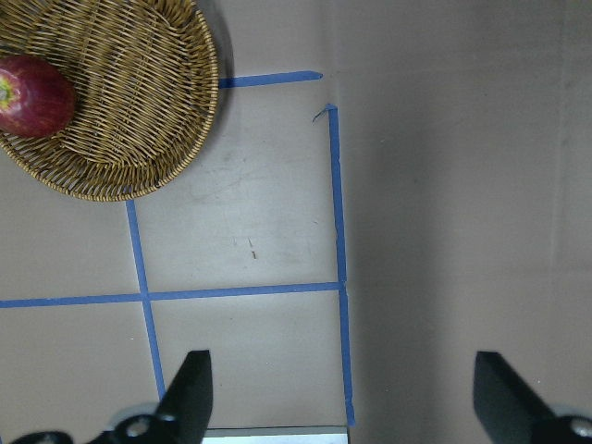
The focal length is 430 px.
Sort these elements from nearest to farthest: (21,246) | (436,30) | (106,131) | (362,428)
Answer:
(436,30)
(106,131)
(21,246)
(362,428)

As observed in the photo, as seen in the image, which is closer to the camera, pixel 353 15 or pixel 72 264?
pixel 353 15

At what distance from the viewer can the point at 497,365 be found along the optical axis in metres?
0.126

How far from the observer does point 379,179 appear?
0.478 meters

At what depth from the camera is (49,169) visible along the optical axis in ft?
1.512

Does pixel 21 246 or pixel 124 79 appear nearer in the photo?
pixel 124 79

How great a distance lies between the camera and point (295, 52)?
448 millimetres

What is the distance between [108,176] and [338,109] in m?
0.260

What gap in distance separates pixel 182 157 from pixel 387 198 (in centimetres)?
22.5

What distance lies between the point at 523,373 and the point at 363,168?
0.325m

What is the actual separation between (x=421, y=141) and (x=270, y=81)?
173mm

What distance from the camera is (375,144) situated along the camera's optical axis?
0.469 meters

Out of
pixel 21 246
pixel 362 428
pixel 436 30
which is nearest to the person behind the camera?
pixel 436 30

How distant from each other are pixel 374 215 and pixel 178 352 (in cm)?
30.0

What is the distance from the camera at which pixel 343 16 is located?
0.437 meters

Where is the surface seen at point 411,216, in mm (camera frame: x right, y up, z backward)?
(121, 5, -487)

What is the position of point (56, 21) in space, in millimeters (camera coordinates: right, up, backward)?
(-256, 207, -445)

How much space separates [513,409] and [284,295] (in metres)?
0.417

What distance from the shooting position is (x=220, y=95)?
0.463 meters

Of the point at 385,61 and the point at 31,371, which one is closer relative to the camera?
the point at 385,61

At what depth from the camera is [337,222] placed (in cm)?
49.2

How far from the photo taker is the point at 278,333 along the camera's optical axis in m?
0.532

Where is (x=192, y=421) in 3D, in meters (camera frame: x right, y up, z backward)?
(-0.030, -0.053, -0.115)
